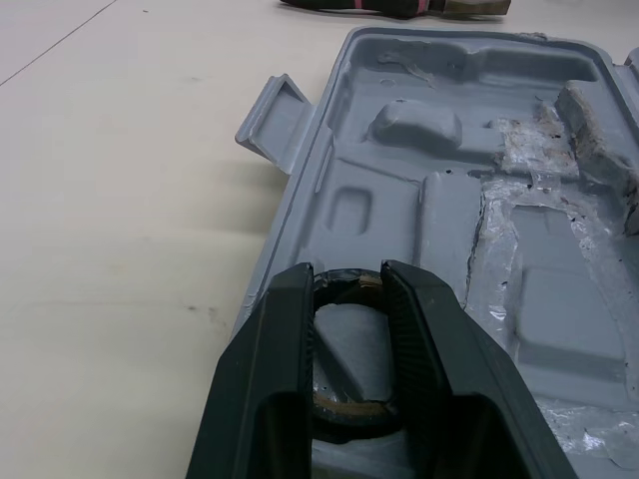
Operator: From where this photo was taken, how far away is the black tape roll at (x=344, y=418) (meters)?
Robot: 0.079
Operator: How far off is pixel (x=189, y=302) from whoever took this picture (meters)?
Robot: 0.127
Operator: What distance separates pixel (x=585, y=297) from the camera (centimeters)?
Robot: 11.2
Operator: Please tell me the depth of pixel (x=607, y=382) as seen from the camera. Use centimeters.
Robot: 9.7
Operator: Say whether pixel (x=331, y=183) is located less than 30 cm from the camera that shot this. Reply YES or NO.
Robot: YES
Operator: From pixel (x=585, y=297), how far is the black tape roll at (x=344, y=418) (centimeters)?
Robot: 8.2
